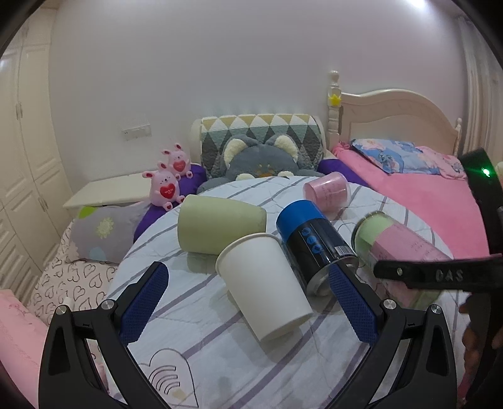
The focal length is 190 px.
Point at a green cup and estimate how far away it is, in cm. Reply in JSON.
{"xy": [210, 223], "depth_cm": 22.1}
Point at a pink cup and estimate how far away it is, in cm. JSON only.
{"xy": [329, 192], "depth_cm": 29.9}
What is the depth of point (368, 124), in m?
1.05
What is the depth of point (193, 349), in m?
0.14
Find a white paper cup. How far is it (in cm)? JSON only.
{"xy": [254, 267], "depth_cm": 16.1}
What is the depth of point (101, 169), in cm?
120.7
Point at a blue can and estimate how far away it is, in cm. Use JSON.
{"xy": [315, 244], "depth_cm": 18.8}
